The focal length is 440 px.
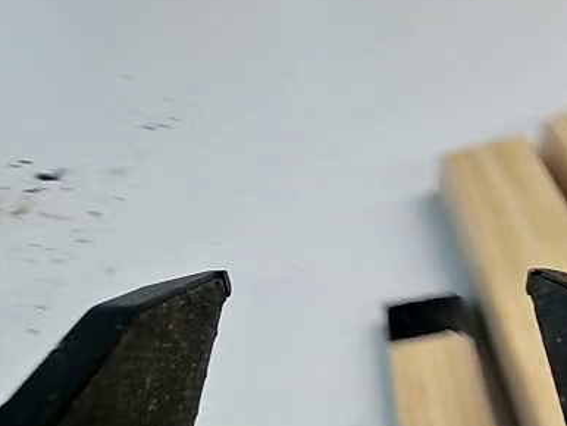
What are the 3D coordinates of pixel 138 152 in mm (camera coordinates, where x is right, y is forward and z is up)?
(-74, 255, 31)

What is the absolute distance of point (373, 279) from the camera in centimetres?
16.7

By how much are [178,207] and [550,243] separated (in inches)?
6.29

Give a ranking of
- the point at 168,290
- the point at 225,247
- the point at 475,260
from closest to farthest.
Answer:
the point at 168,290
the point at 475,260
the point at 225,247

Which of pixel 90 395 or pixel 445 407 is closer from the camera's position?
pixel 90 395

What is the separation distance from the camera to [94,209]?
0.750 ft

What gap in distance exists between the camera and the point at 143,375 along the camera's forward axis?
71 millimetres

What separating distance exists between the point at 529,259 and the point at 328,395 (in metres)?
0.08

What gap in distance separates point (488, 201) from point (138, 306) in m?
0.12

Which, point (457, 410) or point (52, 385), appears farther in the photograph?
point (457, 410)

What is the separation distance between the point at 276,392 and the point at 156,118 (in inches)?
7.33

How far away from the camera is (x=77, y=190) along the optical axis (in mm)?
241

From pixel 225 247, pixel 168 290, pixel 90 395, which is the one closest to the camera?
pixel 90 395

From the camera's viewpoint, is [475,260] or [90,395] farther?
[475,260]

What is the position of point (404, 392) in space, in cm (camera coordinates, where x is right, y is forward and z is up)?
(3.3, 11.7, -5.0)

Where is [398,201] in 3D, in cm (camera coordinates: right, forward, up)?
(5.1, 19.2, 0.5)

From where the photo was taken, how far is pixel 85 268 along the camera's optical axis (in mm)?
203

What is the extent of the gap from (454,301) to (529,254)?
0.091ft

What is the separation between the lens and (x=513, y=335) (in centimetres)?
11.1

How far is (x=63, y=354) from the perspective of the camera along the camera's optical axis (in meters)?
0.07

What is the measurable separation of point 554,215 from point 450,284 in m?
0.04

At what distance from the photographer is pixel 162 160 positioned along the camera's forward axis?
247 mm

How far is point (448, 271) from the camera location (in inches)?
6.45
